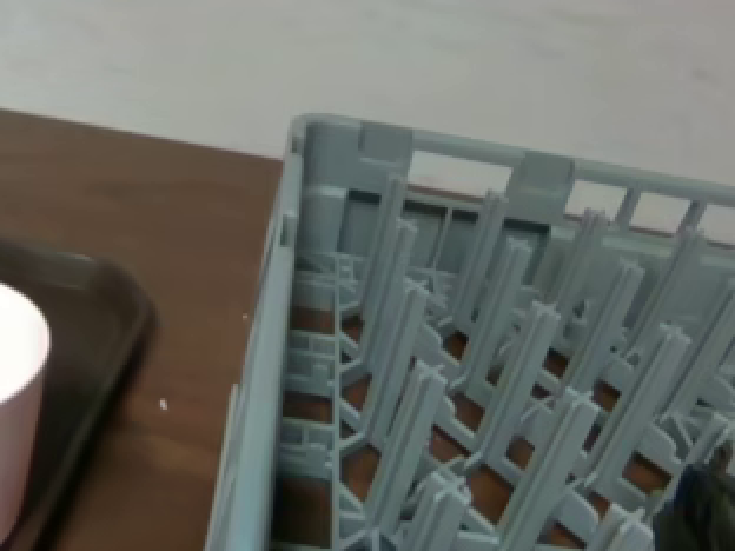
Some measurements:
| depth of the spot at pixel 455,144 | 17.2 in. |
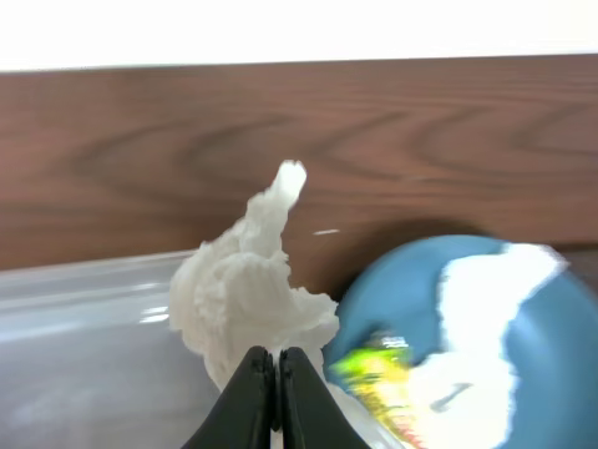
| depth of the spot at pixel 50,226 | 11.3 in. |
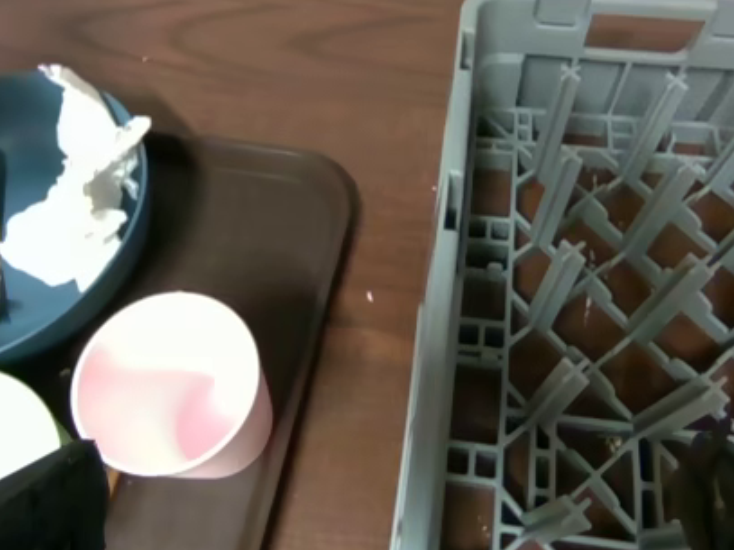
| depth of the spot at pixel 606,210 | 13.9 in. |
